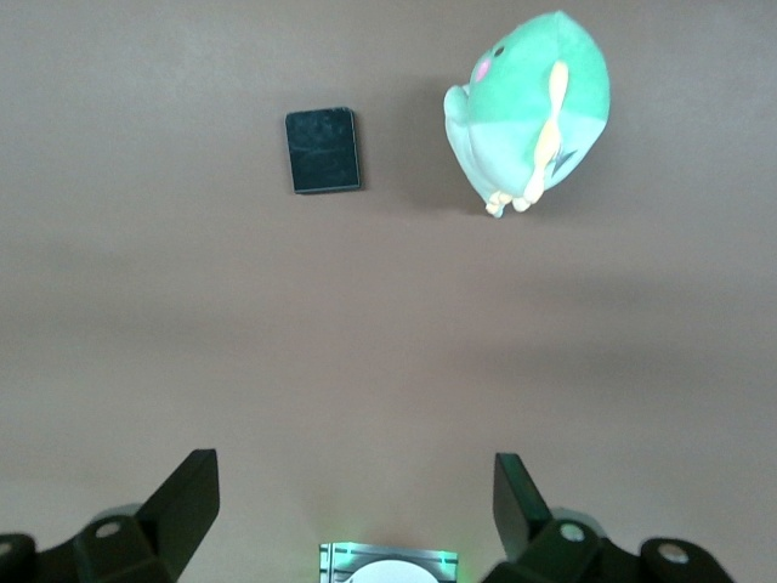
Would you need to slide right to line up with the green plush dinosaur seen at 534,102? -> Yes
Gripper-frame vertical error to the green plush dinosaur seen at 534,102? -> 171 mm up
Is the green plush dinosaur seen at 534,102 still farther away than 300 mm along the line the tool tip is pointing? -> No
